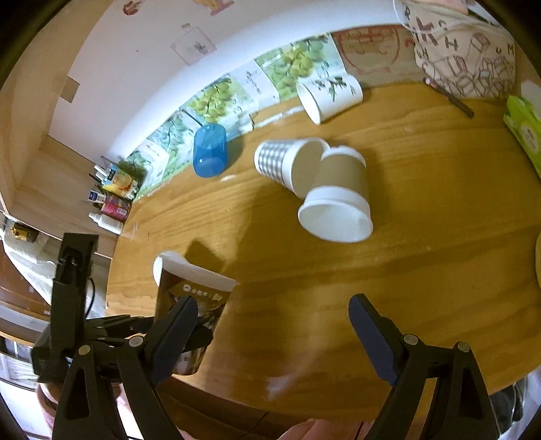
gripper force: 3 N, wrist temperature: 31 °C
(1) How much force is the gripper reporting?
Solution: The gripper is reporting a force of 3 N.
(2) Looking at this photo, what's the depth of the checked cup @ (x=287, y=162)? Answer in a sentence.
Solution: Its depth is about 207 mm.
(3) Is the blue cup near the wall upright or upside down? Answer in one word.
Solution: Upside-down
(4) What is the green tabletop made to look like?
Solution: It's brown, and looks like wood.
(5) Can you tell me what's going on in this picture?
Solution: A black gripper reaches towards a dark-sleeved cup on a brown wooden table, with several other paper cups scattered near a wall decorated with green grapes.
(6) How far does the camera sit from the blue cup @ (x=210, y=152)? Answer in a sentence.
Solution: The depth is 325 mm.
(7) Could you estimate how far the brown-sleeved cup @ (x=338, y=200) is from the camera? Answer in a sentence.
Solution: The camera is 162 mm from the brown-sleeved cup @ (x=338, y=200).
